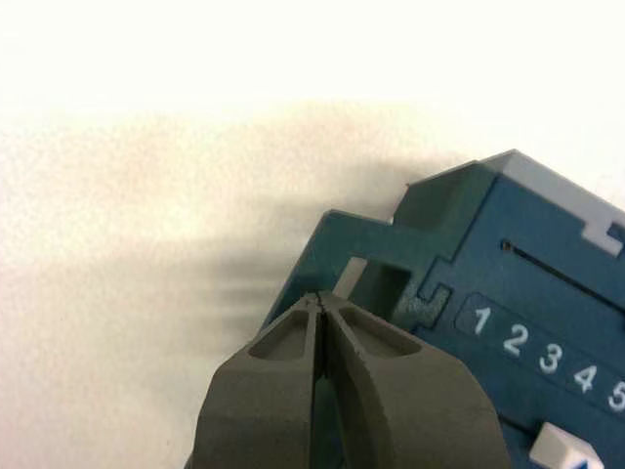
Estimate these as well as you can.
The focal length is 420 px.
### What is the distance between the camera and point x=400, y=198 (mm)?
244

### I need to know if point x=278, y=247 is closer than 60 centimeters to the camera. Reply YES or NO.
YES.

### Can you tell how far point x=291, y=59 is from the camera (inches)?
9.5

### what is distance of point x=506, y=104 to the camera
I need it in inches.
9.9

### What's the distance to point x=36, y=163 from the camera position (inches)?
9.0

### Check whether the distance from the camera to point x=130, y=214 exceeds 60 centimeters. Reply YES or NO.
NO.

